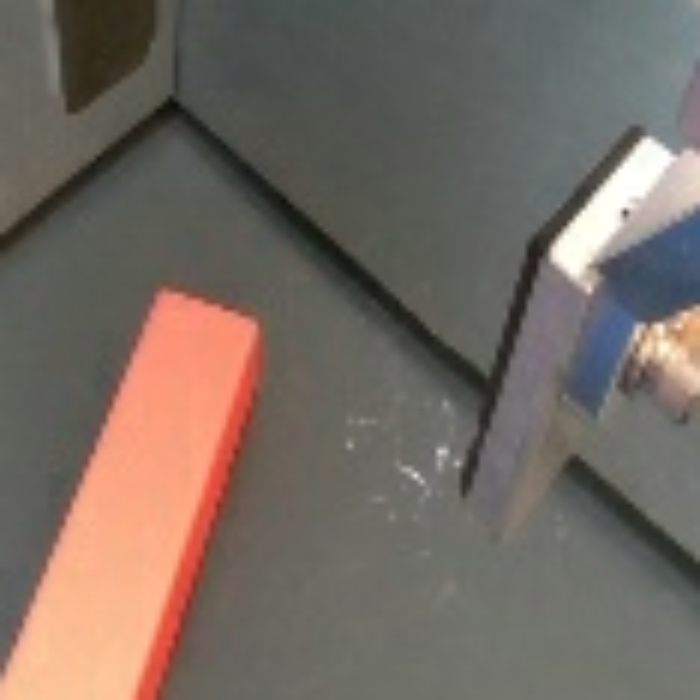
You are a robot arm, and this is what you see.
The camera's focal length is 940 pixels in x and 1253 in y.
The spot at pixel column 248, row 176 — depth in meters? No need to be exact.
~0.42 m
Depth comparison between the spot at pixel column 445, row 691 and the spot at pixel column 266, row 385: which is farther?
The spot at pixel column 266, row 385
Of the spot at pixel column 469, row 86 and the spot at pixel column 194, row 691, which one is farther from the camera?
The spot at pixel column 469, row 86
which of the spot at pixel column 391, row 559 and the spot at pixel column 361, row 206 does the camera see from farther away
The spot at pixel column 361, row 206
